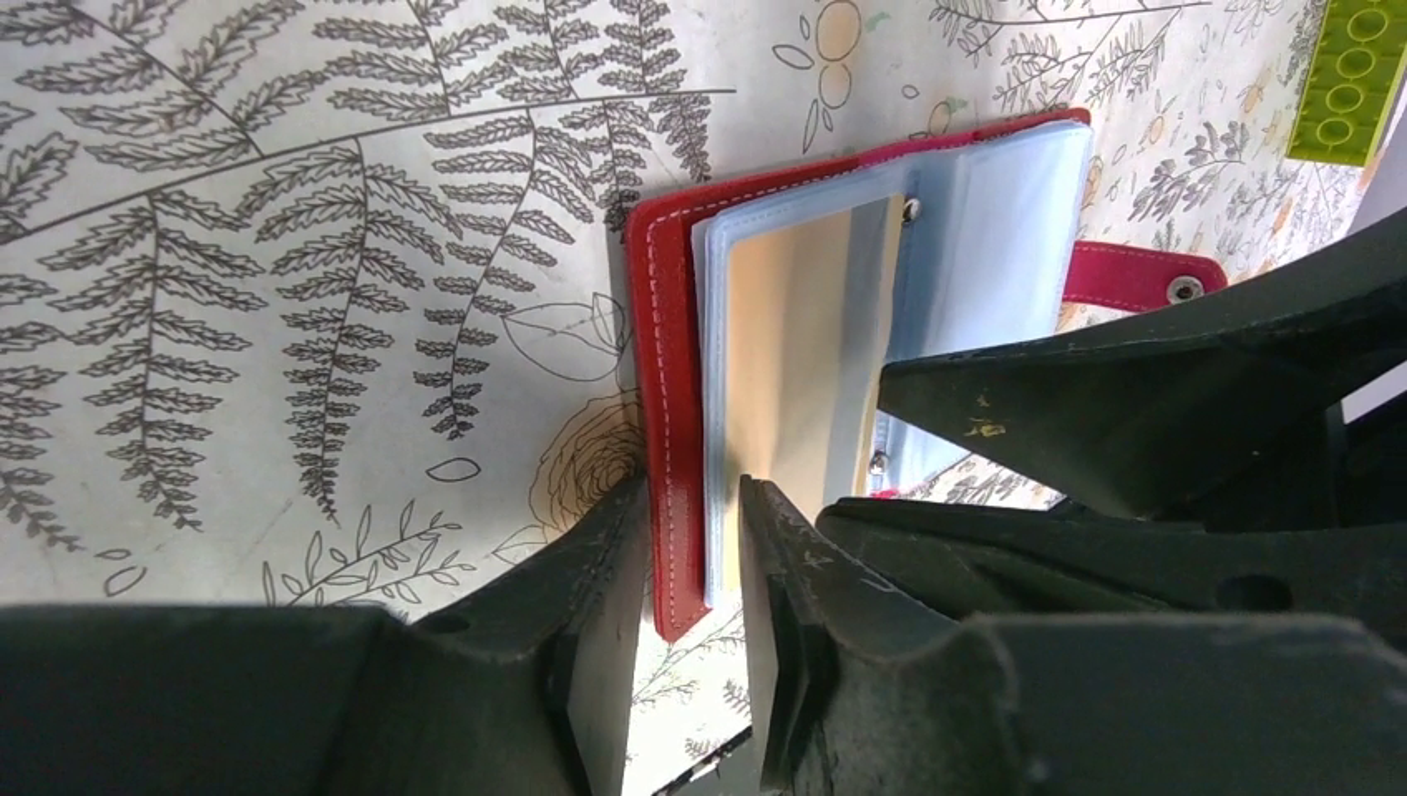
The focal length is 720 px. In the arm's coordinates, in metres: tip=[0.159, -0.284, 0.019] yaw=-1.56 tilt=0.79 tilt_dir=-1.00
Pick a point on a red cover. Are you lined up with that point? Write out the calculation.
Red cover: at (1120, 274)
Going straight down, the gripper lands at: (688, 489)
Error right in the picture ≈ 0.170 m
Error up in the picture ≈ 0.016 m
Picture right, in the arm's axes = (cos(yaw), sin(yaw)) = (cos(-1.56), sin(-1.56)) = (0.011, -1.000)
Picture up, in the arm's axes = (-sin(yaw), cos(yaw)) = (1.000, 0.011)
Move = error right · picture right + error up · picture up = 0.170 · (0.011, -1.000) + 0.016 · (1.000, 0.011) = (0.018, -0.170) m
Goal = tip + move = (0.159, -0.284) + (0.018, -0.170) = (0.177, -0.454) m
Distance to move = √(0.018² + (-0.170)²) = 0.171 m
Lined up (within 0.02 m)? 0.171 ≥ 0.02, so no
